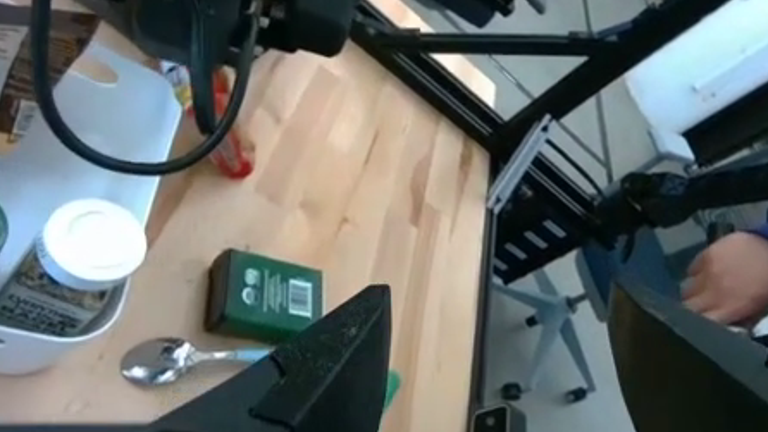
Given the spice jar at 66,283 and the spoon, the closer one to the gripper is the spice jar.
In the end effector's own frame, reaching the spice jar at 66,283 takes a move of 0.190 m left, 0.065 m down and 0.132 m forward.
